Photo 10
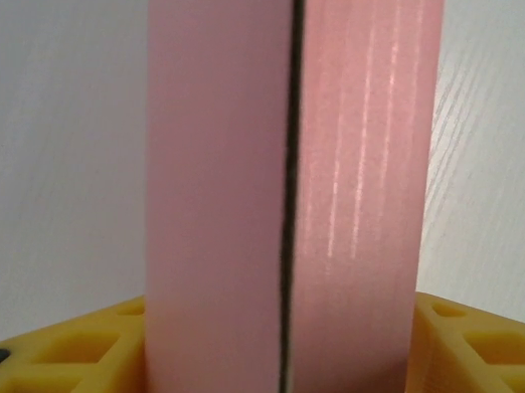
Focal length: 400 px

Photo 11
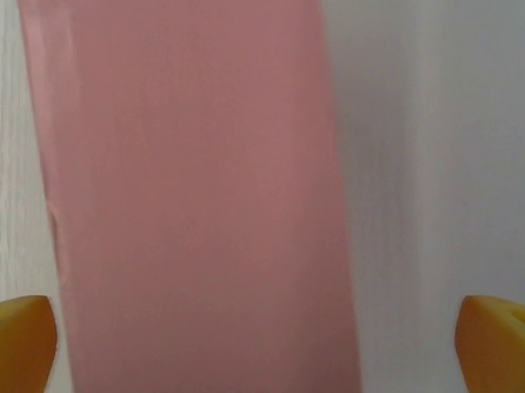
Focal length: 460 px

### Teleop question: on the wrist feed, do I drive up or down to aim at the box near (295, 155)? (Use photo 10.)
up

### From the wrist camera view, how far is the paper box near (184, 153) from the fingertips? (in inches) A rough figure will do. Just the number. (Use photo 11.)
2

